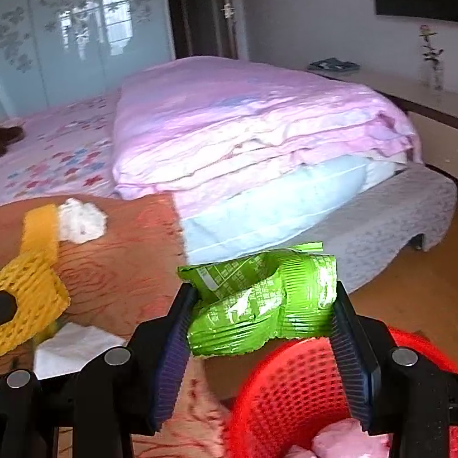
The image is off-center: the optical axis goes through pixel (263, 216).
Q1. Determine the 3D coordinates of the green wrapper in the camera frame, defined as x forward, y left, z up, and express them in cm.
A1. (9.7, -0.4, -2.4)

